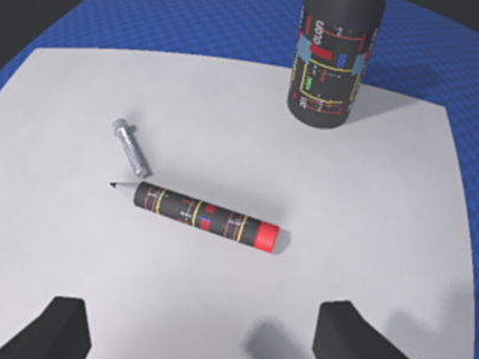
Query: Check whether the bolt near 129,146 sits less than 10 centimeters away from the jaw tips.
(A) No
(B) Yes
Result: A
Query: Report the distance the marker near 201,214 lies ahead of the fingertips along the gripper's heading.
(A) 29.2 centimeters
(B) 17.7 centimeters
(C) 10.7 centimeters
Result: C
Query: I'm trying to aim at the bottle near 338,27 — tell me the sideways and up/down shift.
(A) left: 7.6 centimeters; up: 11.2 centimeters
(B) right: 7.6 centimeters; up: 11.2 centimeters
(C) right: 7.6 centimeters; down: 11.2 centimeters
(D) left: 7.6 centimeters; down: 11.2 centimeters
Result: B
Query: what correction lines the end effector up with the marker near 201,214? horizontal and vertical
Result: Left: 0.1 centimeters; up: 0.3 centimeters
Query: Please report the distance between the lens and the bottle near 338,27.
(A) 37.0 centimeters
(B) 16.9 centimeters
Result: B
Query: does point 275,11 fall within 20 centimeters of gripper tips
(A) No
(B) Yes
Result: A
